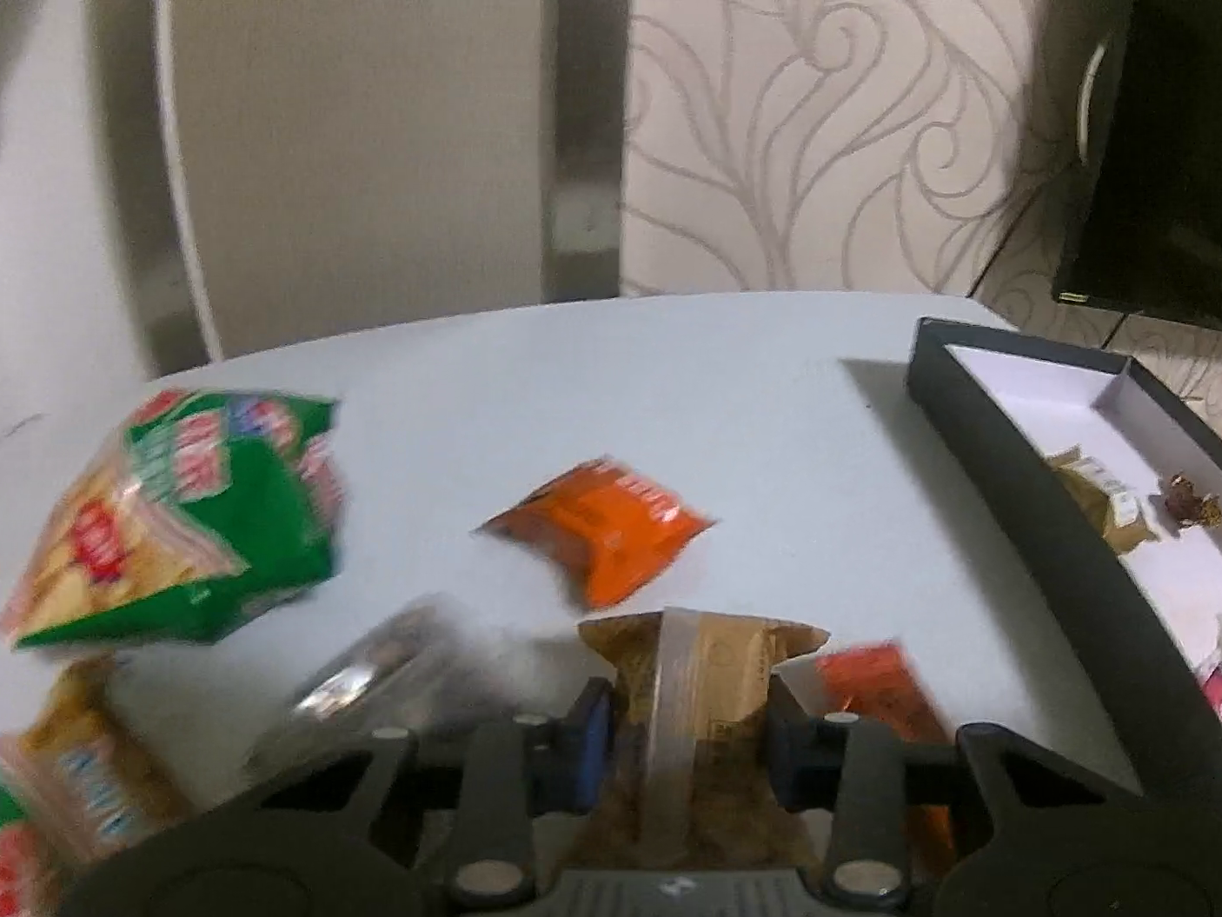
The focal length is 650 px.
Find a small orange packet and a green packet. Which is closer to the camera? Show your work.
Small orange packet: at (614, 528), depth ≈ 20.9 cm
Green packet: at (203, 515), depth ≈ 16.2 cm
Depths: 16.2 < 20.9
Closer to the camera: green packet
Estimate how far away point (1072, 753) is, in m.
0.17
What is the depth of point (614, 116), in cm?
37.8
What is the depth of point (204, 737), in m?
0.15
